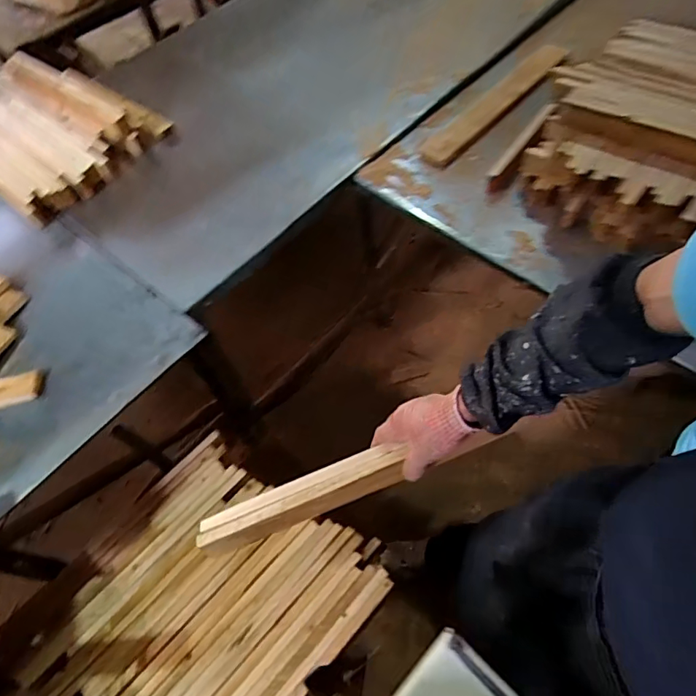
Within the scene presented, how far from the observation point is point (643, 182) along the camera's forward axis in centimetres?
90.7

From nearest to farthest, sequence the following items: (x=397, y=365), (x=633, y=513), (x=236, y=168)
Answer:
1. (x=633, y=513)
2. (x=236, y=168)
3. (x=397, y=365)

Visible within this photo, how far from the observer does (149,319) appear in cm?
99.7

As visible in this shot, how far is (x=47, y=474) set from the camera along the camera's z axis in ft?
2.718

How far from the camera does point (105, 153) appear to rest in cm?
121.5

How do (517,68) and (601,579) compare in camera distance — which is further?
(517,68)

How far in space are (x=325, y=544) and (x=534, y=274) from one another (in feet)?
2.107

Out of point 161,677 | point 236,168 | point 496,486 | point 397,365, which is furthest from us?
point 397,365

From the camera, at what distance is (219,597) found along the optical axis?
849mm

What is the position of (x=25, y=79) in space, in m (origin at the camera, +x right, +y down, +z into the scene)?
(-0.871, -0.725, 1.358)

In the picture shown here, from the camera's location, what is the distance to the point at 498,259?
101.9 cm

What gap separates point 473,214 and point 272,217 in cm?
54.6

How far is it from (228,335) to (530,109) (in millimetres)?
916

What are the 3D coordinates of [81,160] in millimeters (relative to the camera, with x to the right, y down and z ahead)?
(-631, -443, 1190)

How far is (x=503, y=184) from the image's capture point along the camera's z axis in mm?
1074

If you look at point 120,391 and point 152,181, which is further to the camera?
point 152,181

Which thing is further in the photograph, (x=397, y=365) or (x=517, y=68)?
(x=397, y=365)

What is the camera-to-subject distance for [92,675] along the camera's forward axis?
33.02 inches

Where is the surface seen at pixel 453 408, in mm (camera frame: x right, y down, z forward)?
(125, 72, 596)

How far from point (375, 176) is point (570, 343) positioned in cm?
76.1

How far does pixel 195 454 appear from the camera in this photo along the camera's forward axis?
1027mm

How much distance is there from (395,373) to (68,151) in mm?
1076

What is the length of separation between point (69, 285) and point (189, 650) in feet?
2.375
